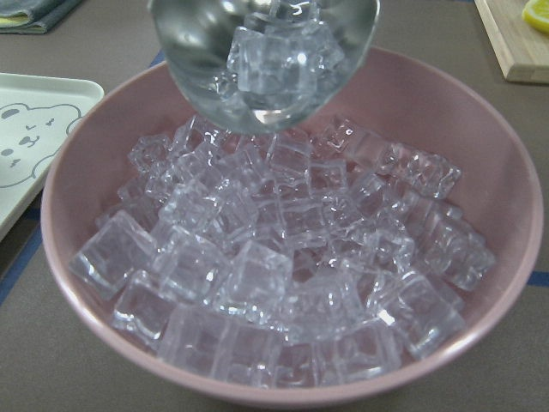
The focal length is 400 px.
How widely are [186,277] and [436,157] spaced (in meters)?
0.15

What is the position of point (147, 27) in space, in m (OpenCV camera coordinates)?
(-0.148, -0.210, 0.461)

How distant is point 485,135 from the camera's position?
19.4 centimetres

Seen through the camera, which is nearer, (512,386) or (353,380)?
(353,380)

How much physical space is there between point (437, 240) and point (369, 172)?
0.180ft

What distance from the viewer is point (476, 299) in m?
0.16

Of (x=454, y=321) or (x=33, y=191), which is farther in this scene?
(x=33, y=191)

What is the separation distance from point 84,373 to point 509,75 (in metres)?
0.41

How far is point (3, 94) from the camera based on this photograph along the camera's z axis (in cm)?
37.5

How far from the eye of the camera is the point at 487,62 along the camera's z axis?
39.2 cm

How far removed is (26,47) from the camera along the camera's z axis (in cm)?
43.9

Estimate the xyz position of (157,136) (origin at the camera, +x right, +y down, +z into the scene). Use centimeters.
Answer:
(-6.6, -4.0, 22.4)

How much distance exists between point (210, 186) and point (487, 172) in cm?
13.6

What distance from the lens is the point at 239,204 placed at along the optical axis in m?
0.20

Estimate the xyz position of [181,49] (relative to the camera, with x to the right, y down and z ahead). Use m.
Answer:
(-0.047, -0.080, 0.200)

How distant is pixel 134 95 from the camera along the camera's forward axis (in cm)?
20.9

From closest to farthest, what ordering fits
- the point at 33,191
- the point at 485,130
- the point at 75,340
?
the point at 485,130 < the point at 75,340 < the point at 33,191

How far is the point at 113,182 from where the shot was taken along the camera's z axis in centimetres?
20.0

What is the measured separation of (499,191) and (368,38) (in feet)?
0.31

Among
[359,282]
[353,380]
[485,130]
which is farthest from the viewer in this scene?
[485,130]

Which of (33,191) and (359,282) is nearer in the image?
(359,282)

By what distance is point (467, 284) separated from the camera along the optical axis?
6.68 inches

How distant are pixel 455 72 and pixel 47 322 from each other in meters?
0.39
